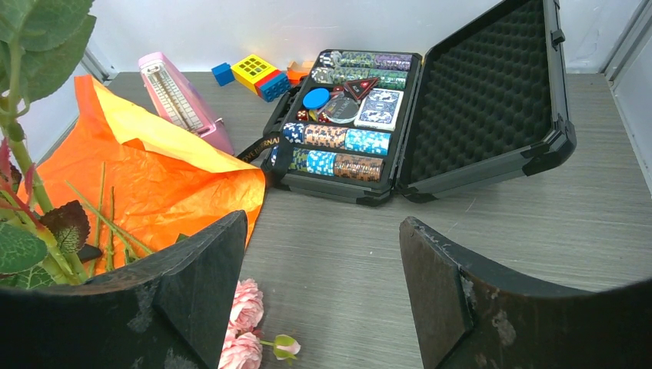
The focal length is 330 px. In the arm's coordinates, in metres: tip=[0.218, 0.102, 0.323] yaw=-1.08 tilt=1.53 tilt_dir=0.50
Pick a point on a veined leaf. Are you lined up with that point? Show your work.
Veined leaf: at (23, 250)
Going straight down, the gripper lands at: (370, 355)
Error right in the picture ≈ -0.113 m
Error up in the picture ≈ -0.019 m (as if seen from straight overhead; perspective puts the point's pixel above the landing spot)
Picture right, in the arm's axes = (cos(yaw), sin(yaw)) = (cos(-1.08), sin(-1.08)) = (0.471, -0.882)
Picture up, in the arm's axes = (-sin(yaw), cos(yaw)) = (0.882, 0.471)
Move = error right × picture right + error up × picture up = -0.113 × (0.471, -0.882) + (-0.019) × (0.882, 0.471) = (-0.070, 0.091) m
Target = tip + move = (0.218, 0.102) + (-0.070, 0.091) = (0.148, 0.193) m
Distance to move = √((-0.070)² + 0.091²) = 0.115 m
Lined up (within 0.02 m)? 0.115 ≥ 0.02, so no
